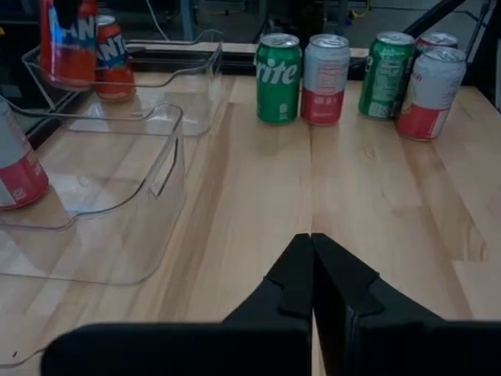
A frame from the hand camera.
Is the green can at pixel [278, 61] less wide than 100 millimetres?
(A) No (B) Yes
(B) Yes
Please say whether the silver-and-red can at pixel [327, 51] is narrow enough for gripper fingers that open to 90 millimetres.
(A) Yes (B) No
(A) Yes
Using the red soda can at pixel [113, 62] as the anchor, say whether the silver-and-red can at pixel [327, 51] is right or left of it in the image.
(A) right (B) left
(A) right
